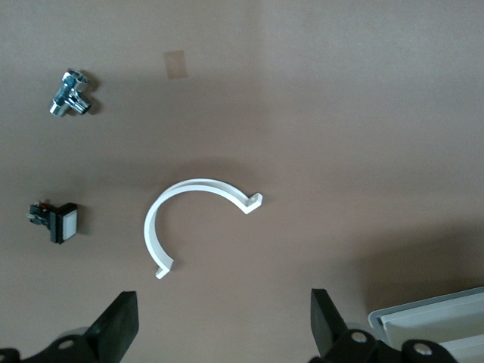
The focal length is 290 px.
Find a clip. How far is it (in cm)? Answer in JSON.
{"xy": [152, 224], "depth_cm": 41.4}
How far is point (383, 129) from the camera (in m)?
0.358
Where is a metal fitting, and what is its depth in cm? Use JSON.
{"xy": [70, 94], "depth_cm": 34.2}
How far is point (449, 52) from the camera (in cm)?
32.2
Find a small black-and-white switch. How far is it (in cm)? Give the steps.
Position in the image: (55, 224)
Opposite edges: (31, 222), (76, 223)
Apparent size = sqrt((76 - 31)**2 + (223 - 222)**2) = 45 px
Real size ~ 6.1 cm
Depth = focal length * real size / apparent size = 290 * 6.1 / 45 = 39.3 cm
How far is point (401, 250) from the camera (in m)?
0.425
